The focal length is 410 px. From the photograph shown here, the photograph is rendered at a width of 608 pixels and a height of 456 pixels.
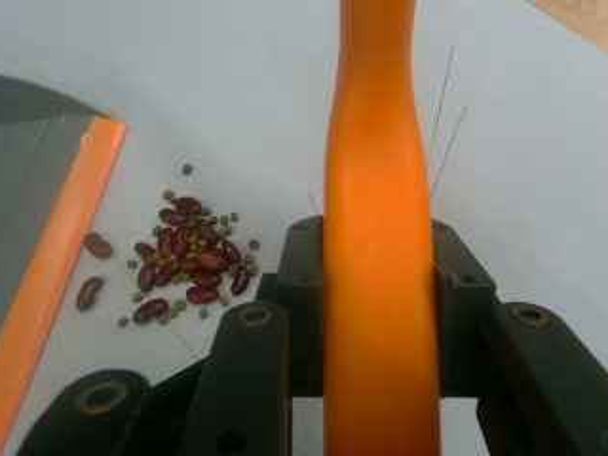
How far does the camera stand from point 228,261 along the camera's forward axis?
203mm

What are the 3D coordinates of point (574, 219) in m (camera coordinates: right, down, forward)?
(0.143, -0.005, 0.208)

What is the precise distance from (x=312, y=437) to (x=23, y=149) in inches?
8.49

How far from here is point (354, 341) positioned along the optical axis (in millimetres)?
78

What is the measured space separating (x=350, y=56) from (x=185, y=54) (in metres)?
0.197

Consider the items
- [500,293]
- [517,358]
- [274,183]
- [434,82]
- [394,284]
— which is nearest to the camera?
[517,358]

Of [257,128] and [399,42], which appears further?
[257,128]

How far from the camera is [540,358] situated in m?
0.058

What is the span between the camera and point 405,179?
8.9 cm

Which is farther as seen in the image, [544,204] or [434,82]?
[434,82]

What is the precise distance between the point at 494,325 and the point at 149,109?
231 millimetres

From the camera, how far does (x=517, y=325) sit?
67mm

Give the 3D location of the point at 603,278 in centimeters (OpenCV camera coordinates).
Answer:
(14.9, 2.5, 19.5)

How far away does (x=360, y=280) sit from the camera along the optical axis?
3.23 inches

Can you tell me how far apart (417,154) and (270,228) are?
130mm

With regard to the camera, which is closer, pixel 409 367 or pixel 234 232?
pixel 409 367

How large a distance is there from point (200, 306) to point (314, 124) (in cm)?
11.8

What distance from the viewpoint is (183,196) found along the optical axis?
222mm

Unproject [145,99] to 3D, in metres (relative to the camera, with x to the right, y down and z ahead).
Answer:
(-0.093, -0.075, 0.248)

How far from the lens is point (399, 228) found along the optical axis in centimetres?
8.5

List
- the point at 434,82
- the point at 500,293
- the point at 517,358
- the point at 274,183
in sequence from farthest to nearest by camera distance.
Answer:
the point at 434,82 > the point at 274,183 > the point at 500,293 > the point at 517,358

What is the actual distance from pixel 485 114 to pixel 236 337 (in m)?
0.224

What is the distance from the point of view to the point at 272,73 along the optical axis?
25.4cm
